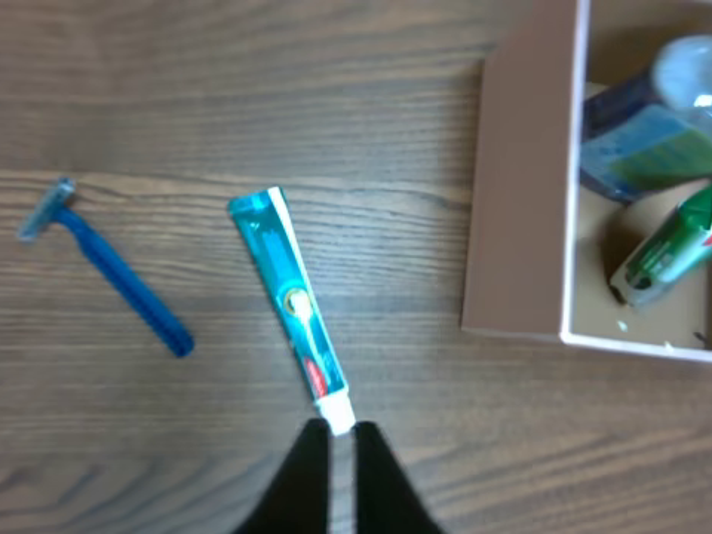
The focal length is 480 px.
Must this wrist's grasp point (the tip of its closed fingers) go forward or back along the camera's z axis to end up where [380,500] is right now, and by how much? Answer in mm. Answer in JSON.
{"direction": "back", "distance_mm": 33}

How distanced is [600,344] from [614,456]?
155mm

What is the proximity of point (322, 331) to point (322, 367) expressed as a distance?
2.0 cm

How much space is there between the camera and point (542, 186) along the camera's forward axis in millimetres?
243

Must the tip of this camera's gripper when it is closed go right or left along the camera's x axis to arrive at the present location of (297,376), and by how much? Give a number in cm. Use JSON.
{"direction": "left", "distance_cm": 3.1}

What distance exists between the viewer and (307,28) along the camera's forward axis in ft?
0.997

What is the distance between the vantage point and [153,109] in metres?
0.279

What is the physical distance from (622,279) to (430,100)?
0.552 ft

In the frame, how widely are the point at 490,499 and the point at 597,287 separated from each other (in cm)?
15.5

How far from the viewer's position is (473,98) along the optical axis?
32.4 centimetres

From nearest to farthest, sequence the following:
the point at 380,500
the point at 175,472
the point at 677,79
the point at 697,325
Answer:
the point at 380,500, the point at 677,79, the point at 175,472, the point at 697,325

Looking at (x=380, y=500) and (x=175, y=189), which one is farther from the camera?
(x=175, y=189)

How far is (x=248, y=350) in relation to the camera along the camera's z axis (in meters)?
0.278

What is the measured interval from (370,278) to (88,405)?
6.84 inches

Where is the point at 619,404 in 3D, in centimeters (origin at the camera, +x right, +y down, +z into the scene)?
(17.6, 9.2, 32.5)

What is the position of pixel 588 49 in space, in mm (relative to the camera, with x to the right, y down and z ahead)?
(139, -131, 291)

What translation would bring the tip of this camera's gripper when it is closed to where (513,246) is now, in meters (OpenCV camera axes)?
(0.088, -0.045, 0.166)

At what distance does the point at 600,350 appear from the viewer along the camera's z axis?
32.5cm

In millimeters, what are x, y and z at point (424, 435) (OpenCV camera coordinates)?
(42, 103, 295)

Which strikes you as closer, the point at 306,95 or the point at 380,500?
the point at 380,500

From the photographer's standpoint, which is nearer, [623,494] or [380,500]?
[380,500]

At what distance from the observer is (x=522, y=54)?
276 mm

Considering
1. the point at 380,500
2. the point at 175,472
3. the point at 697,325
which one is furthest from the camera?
the point at 697,325

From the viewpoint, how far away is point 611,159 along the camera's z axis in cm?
29.7

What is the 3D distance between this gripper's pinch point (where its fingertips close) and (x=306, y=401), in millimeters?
194

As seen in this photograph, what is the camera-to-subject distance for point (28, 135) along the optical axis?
10.38 inches
